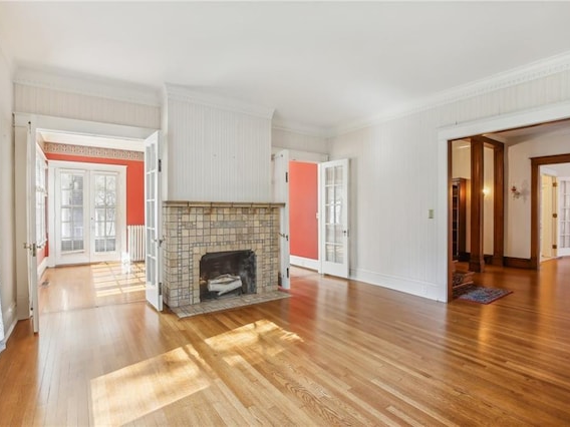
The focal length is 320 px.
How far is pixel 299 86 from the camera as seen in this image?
4208 millimetres

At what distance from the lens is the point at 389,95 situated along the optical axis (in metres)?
4.55

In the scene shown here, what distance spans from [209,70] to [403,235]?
359 centimetres

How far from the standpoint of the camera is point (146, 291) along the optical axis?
4697 mm

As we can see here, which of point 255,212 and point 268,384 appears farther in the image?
point 255,212

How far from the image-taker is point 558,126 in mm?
6266

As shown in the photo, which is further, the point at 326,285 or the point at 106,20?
the point at 326,285

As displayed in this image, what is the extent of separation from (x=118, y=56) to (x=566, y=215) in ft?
36.3

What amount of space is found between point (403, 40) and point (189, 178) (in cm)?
300

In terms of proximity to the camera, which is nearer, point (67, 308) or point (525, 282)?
point (67, 308)

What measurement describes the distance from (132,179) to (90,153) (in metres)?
1.07

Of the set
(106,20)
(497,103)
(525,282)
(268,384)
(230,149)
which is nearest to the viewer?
(268,384)

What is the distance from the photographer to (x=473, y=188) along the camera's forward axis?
6690 millimetres

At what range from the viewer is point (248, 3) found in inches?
99.2

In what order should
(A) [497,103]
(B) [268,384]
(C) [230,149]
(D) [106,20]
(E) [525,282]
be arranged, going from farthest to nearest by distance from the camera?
1. (E) [525,282]
2. (C) [230,149]
3. (A) [497,103]
4. (D) [106,20]
5. (B) [268,384]

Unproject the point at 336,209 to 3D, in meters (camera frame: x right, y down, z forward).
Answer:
(0.97, -0.07, 6.10)

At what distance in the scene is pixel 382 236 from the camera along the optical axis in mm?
5339

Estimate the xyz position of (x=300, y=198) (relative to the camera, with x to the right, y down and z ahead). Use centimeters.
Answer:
(36, -34, 746)

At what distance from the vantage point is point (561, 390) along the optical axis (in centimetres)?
227

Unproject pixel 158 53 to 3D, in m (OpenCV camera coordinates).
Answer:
(-1.31, -1.65, 3.33)

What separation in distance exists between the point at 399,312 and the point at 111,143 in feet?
22.3

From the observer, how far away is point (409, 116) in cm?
489

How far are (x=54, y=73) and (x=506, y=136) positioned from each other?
27.1 feet
